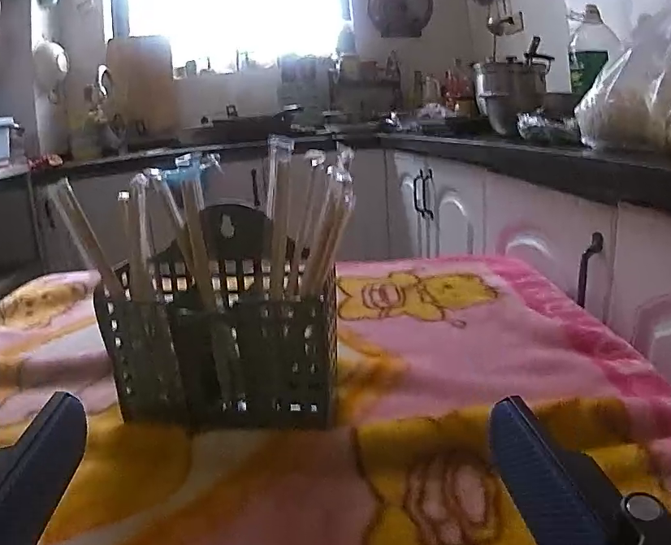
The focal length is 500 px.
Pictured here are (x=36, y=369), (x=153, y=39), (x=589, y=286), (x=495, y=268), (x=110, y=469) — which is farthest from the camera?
(x=153, y=39)

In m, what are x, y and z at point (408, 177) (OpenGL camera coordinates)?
(0.214, 0.276, -1.431)

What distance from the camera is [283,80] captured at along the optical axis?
6.726 ft

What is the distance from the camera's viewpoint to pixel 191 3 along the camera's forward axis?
1.993m

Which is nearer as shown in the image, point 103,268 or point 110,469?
point 110,469

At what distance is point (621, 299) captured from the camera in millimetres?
489

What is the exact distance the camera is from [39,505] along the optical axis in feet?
0.255

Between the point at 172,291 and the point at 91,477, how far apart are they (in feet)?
0.568

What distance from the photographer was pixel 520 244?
2.469ft

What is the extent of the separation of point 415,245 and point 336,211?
3.841 ft

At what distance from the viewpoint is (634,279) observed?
1.518ft

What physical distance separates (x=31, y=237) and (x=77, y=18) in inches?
42.55

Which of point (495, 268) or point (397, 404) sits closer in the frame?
point (397, 404)

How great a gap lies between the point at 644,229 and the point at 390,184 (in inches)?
49.05

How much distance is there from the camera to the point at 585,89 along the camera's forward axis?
1058 mm

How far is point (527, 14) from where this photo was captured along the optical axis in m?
1.525

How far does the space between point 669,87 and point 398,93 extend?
5.438ft

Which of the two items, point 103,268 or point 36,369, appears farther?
point 36,369

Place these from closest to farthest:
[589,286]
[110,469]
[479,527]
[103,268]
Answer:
1. [479,527]
2. [110,469]
3. [103,268]
4. [589,286]

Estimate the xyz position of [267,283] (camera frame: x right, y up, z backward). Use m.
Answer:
(-0.053, -0.009, -0.389)

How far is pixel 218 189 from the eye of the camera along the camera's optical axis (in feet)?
5.239

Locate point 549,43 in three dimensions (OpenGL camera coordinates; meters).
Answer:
(0.730, 0.752, -1.431)

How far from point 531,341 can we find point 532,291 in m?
0.155
